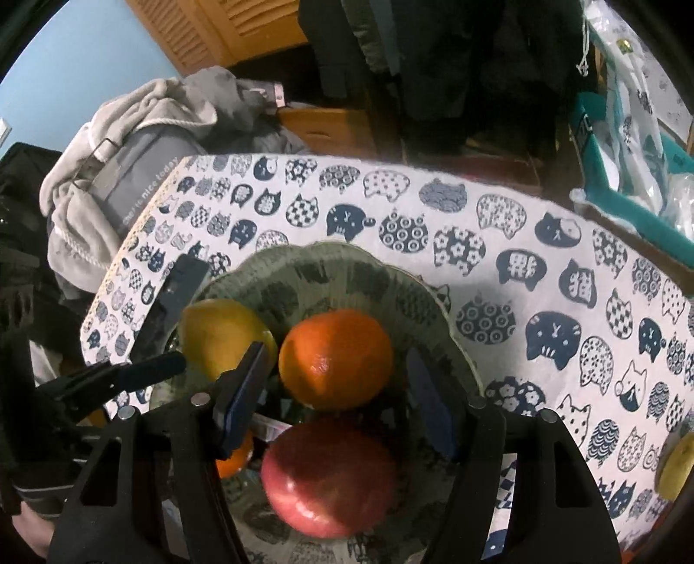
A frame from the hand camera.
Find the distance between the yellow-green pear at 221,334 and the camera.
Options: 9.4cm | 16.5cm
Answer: 16.5cm
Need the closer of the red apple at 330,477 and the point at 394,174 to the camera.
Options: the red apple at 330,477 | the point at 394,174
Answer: the red apple at 330,477
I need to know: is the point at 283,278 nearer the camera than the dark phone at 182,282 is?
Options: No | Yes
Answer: Yes
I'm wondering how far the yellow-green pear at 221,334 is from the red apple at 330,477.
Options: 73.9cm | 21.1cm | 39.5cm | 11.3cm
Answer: 11.3cm
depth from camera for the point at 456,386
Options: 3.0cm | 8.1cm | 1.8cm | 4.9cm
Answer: 8.1cm
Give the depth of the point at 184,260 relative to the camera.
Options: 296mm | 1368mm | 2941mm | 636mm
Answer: 296mm
